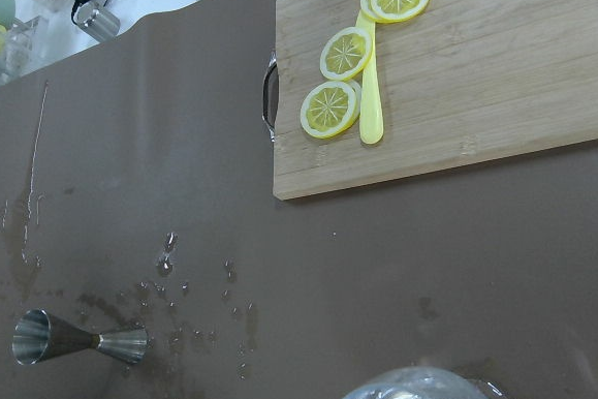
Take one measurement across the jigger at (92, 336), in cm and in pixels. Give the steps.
Physical size ≈ 12.2 cm
Edges: (13, 336), (147, 336)
Size in pixels = 147 - 13 = 134 px
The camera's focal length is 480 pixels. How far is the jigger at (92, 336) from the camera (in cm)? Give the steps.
Depth = focal length × physical size / size in pixels = 480 × 12.2 / 134 = 43.7 cm
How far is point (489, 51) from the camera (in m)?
0.406
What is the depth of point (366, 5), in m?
0.465
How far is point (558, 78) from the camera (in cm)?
37.4
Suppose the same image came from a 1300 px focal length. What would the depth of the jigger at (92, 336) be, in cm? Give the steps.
Depth = focal length × physical size / size in pixels = 1300 × 12.2 / 134 = 118.4 cm
